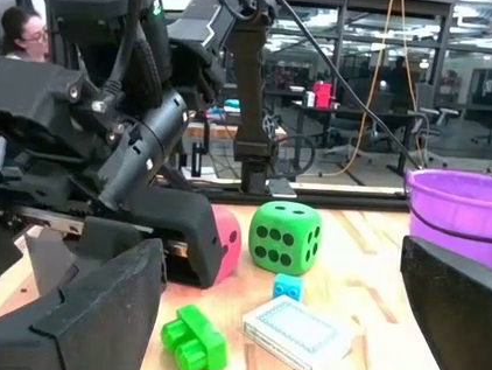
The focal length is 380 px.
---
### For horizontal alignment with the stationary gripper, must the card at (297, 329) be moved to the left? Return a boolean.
True

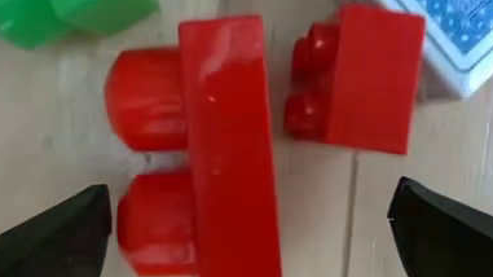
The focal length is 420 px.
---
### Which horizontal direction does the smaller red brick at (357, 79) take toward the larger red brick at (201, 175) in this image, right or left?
Left

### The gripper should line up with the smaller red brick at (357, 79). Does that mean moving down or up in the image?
Up

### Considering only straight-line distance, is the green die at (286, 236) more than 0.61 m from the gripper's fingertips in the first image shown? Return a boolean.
False

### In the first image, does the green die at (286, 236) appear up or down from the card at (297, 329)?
Up

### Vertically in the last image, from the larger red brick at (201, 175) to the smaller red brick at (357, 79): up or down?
Up

